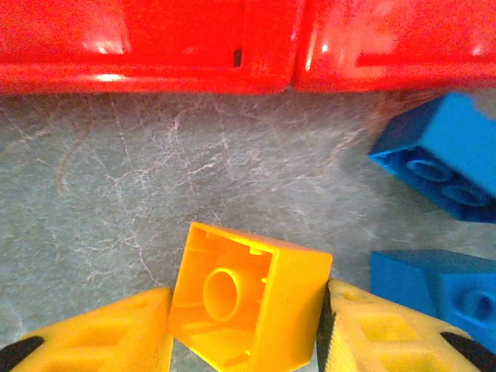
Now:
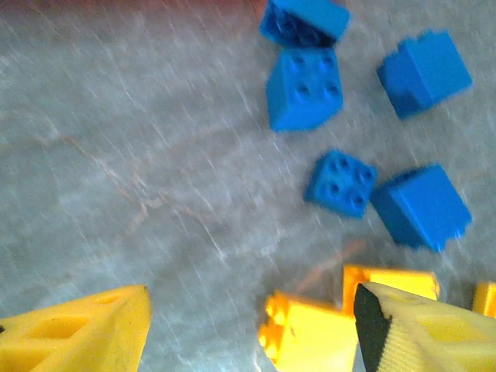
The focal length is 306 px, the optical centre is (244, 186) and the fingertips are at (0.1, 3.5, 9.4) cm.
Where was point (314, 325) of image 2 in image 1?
out of view
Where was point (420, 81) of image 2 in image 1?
out of view
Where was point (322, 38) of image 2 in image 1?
[491, 203]
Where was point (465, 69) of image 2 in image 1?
out of view
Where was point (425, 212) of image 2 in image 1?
out of view
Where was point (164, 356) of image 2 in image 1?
out of view
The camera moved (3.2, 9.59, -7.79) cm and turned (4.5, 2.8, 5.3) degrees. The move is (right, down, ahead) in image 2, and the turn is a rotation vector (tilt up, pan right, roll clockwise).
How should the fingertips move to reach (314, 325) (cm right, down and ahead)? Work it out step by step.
Match in image 1: out of view, so can't triangulate
Estimated depth ≈ 15.0 cm
Right of the camera = (x - centre x) * depth / focal length = (314 - 244) * 15.0 / 306 = 3.4 cm
Down from the camera = (y - centre y) * depth / focal length = (325 - 186) * 15.0 / 306 = 6.8 cm
Offset = (right, down, depth) - fingertips = (3.4, 6.8, 15.0) - (0.1, 3.5, 9.4) = (3.3, 3.3, 5.6) cm
If I closed now, would that point be between the fingertips? no
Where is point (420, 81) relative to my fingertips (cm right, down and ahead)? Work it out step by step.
Match in image 1: out of view, so can't triangulate
Estimated depth ≈ 18.1 cm
Right of the camera ≈ 10.6 cm
Down from the camera ≈ -6.3 cm
Offset = (right, down, depth) - fingertips = (10.6, -6.3, 18.1) - (0.1, 3.5, 9.4) = (10.5, -9.8, 8.7) cm
If I closed now, would that point be between the fingertips? no
